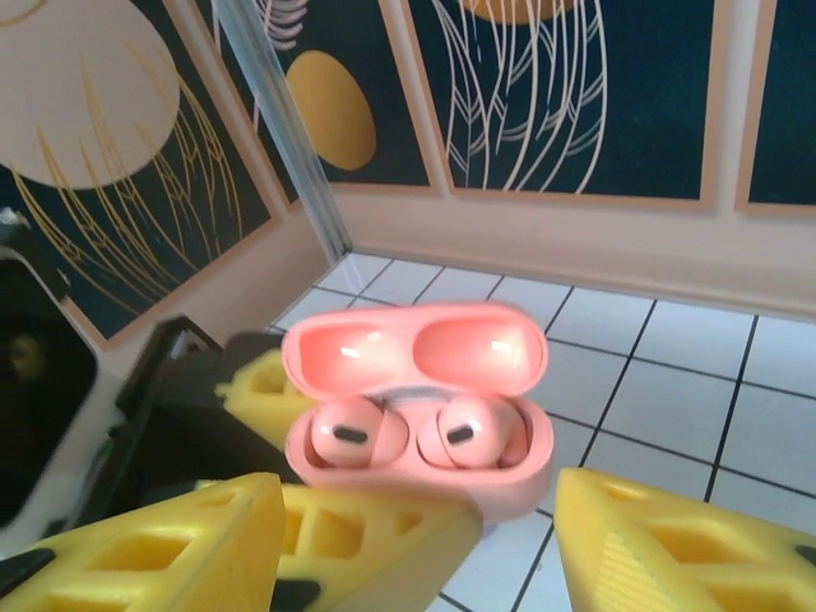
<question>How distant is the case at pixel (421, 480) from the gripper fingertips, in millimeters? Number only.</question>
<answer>14</answer>
